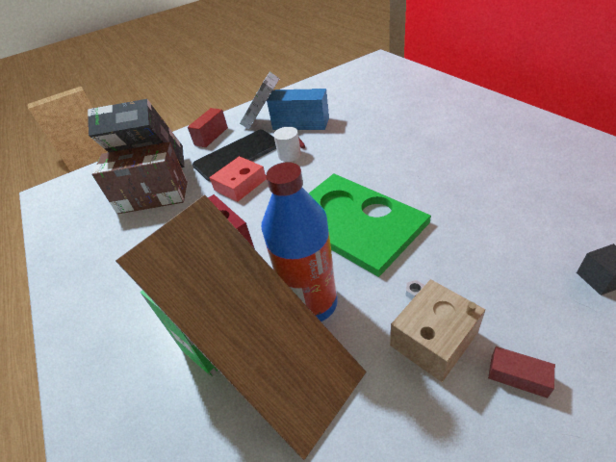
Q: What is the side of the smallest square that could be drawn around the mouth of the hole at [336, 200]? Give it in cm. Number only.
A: 5
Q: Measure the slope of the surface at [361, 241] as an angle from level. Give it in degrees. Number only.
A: 0
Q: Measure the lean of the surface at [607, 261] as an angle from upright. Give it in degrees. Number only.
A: 90
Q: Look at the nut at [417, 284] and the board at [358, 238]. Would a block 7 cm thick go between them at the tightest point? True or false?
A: false
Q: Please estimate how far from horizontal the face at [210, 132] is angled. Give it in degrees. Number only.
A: 90
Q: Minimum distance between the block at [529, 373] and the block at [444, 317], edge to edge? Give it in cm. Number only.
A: 2
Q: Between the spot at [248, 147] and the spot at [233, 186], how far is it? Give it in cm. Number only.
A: 13
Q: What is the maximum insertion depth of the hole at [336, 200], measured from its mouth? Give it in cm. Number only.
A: 1
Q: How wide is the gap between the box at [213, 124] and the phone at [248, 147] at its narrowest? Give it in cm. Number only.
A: 3
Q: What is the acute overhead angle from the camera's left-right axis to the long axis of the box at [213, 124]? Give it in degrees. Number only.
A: 64
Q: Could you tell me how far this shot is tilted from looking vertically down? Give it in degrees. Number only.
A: 46
